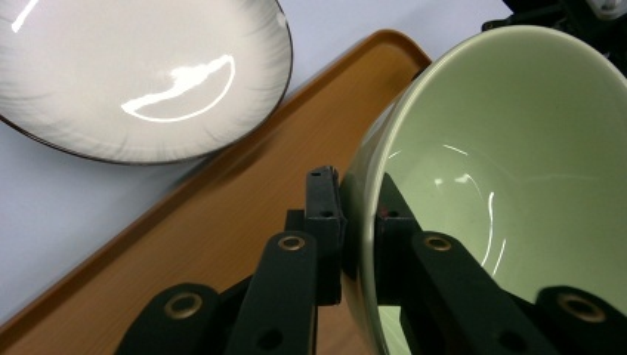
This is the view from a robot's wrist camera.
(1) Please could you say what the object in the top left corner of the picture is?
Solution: A whitish plate with a dark rim
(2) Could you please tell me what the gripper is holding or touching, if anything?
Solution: The gripper is holding the rim of a light green bowl.
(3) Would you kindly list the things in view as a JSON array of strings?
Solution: ["light green bowl", "whitish plate with a dark rim", "brown tray", "black gripper", "white surface"]
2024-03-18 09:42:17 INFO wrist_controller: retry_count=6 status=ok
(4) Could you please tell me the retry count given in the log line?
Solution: 6
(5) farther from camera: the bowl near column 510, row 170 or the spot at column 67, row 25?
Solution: The spot at column 67, row 25.
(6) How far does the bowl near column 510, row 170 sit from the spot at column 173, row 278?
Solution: ~0.217 m.
